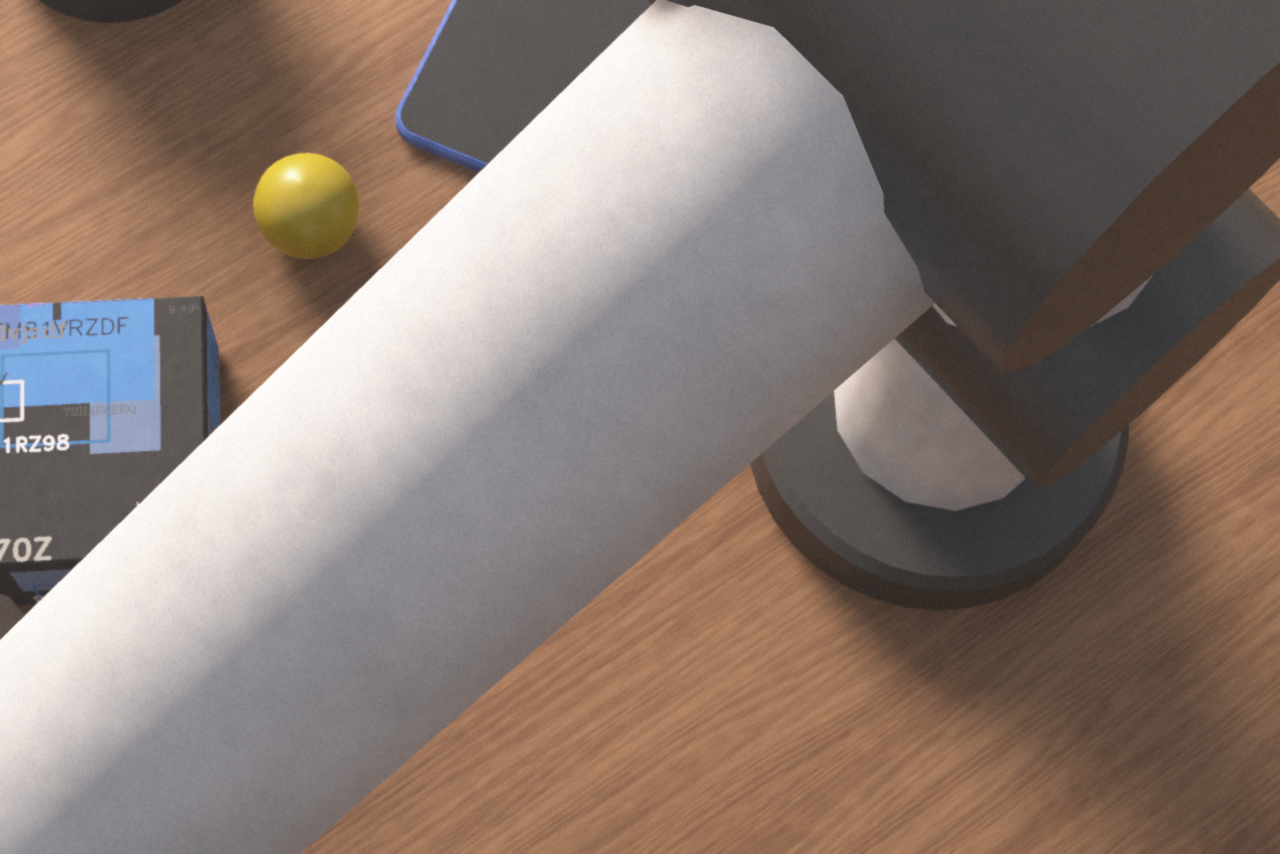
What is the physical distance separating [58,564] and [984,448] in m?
0.317

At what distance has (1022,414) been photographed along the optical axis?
25.88 inches

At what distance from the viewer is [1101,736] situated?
832 mm

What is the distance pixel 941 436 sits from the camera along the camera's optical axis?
75.4 centimetres

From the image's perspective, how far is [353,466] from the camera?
1.471 ft

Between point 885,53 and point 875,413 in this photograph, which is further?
point 875,413

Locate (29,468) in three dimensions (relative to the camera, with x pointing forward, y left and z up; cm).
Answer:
(78.5, 21.1, -1.4)

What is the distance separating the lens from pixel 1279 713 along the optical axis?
839mm

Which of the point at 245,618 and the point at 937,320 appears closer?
the point at 245,618

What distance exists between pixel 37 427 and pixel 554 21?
266 millimetres

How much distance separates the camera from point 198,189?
88.2 centimetres

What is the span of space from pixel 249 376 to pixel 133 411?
0.071m

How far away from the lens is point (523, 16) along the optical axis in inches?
35.71

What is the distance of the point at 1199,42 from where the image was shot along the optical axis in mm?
374

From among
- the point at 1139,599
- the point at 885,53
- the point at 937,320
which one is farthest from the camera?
the point at 1139,599

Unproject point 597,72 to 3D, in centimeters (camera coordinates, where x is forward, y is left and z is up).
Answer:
(44.4, 0.8, 6.9)

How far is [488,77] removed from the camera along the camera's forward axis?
897 mm

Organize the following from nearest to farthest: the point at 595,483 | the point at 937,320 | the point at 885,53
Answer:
the point at 885,53 → the point at 595,483 → the point at 937,320

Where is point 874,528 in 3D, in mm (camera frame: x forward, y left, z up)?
(816, -84, -36)

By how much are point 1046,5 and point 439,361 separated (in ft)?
0.444

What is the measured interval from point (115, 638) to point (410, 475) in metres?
0.079

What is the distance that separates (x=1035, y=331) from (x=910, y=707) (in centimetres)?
43.2

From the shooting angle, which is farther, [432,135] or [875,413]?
[432,135]
